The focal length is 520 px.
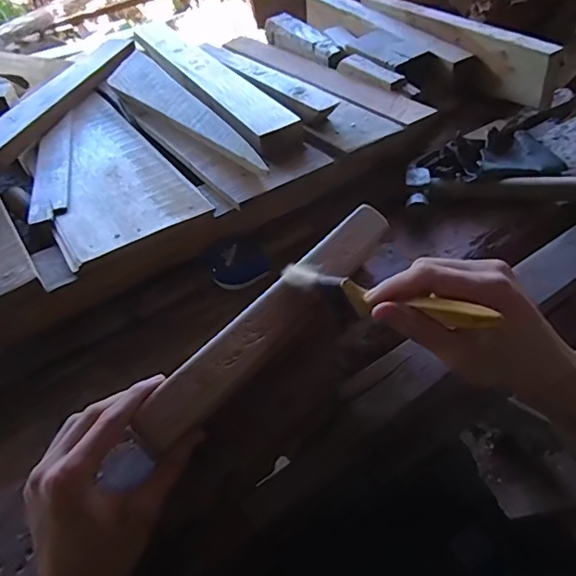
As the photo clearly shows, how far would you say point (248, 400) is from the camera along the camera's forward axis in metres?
0.44

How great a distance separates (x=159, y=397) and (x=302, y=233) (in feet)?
1.00

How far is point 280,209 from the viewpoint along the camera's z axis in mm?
578

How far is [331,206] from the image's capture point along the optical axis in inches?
23.70

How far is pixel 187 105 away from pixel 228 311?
0.933 feet

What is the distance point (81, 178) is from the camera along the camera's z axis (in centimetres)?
60.4

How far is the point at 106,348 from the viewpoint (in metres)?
0.50

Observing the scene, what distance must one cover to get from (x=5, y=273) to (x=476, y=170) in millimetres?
510

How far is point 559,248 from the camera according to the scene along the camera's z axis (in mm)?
530

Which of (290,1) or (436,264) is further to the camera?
(290,1)

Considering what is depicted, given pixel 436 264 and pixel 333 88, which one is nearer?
pixel 436 264

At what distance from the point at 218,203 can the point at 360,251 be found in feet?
0.58

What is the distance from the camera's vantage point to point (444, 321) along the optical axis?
1.134ft

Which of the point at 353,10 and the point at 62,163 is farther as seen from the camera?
the point at 353,10

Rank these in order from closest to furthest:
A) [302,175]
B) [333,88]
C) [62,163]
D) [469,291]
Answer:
[469,291] → [302,175] → [62,163] → [333,88]

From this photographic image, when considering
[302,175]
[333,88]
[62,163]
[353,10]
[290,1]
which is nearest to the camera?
[302,175]

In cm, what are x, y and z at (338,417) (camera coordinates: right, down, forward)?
(4.6, 11.7, 46.7)

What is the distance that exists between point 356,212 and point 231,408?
0.709ft

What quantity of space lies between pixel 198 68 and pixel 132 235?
14.00 inches

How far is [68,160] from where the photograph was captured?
63.9 cm

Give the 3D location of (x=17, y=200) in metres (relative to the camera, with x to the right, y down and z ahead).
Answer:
(-0.312, -0.101, 0.596)

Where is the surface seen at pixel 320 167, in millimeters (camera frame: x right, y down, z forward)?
(37, -135, 580)

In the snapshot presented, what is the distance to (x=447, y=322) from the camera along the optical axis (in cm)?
34.5
